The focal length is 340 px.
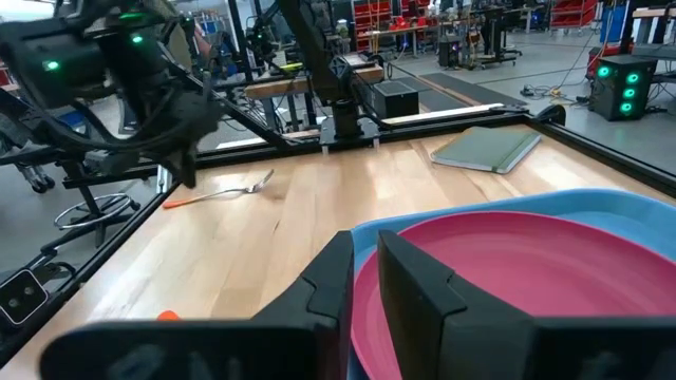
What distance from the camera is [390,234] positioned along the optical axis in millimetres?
105

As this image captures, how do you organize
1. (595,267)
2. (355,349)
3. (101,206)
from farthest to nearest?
(101,206)
(595,267)
(355,349)

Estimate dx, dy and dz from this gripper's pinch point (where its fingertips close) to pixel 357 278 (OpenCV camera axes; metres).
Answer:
(0.007, 0.058, 0.192)

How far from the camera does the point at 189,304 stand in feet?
1.157

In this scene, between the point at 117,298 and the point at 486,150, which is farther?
the point at 486,150

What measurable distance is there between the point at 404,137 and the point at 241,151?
364 millimetres

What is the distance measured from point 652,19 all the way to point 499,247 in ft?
13.448

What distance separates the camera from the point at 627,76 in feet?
9.250

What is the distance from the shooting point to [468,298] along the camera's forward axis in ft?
0.215

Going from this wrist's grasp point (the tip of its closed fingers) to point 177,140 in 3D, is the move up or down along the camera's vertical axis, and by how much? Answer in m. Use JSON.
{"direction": "up", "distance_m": 0.075}

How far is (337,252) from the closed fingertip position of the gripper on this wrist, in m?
0.024

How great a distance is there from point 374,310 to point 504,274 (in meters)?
0.132

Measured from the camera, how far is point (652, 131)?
2.665 metres

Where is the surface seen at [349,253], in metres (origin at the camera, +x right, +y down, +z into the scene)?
(0.003, 0.016, 0.088)

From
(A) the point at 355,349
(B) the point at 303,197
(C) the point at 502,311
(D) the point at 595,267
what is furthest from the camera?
(B) the point at 303,197

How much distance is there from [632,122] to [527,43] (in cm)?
283.6

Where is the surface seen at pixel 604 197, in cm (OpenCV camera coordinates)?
(30.9, 0.8, 39.3)

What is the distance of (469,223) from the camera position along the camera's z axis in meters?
0.359

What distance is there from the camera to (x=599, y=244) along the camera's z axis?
1.040 ft

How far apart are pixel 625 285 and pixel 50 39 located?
53.1cm

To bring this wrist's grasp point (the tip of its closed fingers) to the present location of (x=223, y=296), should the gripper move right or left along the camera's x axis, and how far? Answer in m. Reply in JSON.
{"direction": "left", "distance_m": 0.129}

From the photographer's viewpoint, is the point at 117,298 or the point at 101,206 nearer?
the point at 117,298

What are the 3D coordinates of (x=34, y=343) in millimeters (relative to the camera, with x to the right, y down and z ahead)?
(-285, 144, 320)

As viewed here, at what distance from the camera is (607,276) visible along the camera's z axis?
29.7cm

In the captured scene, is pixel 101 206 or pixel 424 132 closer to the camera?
pixel 424 132

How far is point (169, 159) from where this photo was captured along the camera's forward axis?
1.344 ft

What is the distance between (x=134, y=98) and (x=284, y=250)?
0.234m
